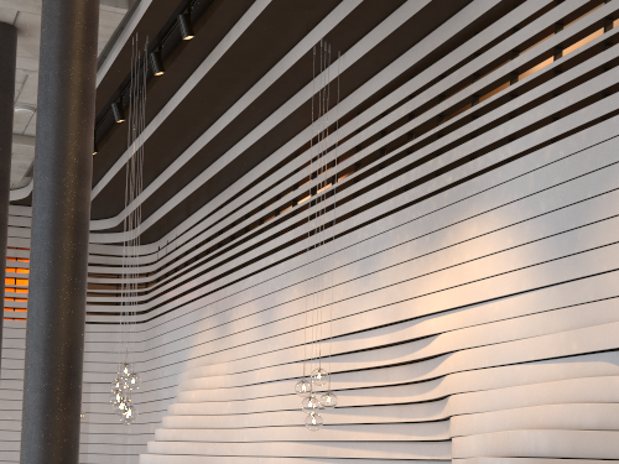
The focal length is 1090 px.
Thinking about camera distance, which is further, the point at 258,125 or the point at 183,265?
the point at 183,265

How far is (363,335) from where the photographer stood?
35.5 feet

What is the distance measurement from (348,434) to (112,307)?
8.99 meters

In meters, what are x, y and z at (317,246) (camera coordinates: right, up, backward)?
(0.09, -0.17, -12.30)

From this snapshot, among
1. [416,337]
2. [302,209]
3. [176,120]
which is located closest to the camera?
[416,337]

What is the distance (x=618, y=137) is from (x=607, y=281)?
951 millimetres

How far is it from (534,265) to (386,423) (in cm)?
359

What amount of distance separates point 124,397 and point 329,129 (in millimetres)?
3731

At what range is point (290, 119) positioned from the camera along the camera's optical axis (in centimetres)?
1262

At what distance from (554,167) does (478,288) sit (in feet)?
4.11

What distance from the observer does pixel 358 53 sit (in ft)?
35.3

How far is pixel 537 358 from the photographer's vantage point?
7824mm

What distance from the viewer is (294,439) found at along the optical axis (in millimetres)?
12258

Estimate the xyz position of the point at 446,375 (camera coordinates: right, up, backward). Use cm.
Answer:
(119, -124, -942)

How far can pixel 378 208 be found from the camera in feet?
35.2

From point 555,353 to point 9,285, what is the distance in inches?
537

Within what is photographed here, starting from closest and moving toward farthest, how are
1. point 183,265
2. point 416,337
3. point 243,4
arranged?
point 416,337
point 243,4
point 183,265

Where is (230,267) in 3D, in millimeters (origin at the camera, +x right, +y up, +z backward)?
(-1060, -490, -14845)

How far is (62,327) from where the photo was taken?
701 centimetres

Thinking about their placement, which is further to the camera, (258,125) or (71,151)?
(258,125)

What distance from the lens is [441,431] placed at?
991 cm

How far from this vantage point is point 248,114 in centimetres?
1308
